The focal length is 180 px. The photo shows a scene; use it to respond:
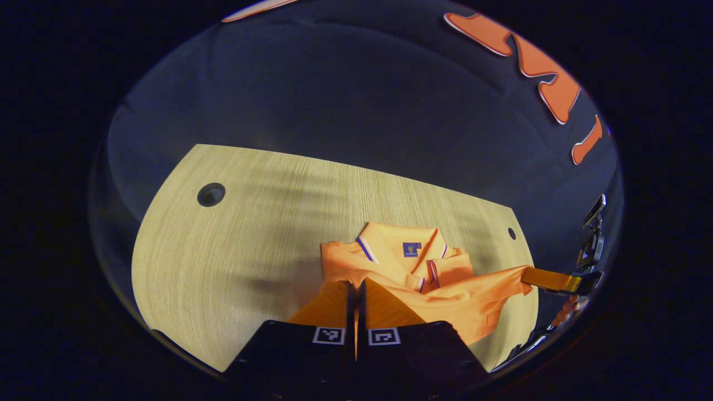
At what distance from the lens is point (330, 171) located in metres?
0.372

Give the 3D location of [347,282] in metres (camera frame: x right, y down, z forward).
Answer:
(-0.008, 0.072, 0.132)

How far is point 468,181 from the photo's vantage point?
1.415ft

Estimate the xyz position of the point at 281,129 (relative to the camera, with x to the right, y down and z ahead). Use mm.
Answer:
(-144, -163, 294)

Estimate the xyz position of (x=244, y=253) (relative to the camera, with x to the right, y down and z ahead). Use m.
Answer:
(-0.162, 0.081, 0.211)

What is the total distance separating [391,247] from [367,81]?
31.0cm

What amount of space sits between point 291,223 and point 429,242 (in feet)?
0.838

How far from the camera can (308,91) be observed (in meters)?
0.225

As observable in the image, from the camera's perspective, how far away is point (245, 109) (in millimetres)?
238

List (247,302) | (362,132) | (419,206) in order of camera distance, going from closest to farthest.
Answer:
(247,302) < (362,132) < (419,206)

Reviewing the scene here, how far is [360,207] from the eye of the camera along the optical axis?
334mm

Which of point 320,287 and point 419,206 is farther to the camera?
point 419,206

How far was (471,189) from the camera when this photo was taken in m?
0.465

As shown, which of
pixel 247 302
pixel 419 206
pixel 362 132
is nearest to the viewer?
pixel 247 302

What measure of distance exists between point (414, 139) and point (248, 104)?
326 millimetres

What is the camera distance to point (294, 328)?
0.061 meters

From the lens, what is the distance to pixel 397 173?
42.0cm

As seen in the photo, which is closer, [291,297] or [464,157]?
[291,297]

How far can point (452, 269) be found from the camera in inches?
11.17

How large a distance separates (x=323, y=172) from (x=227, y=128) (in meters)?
0.246

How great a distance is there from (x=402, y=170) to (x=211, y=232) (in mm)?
416

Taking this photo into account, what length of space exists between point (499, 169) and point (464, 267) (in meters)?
0.323
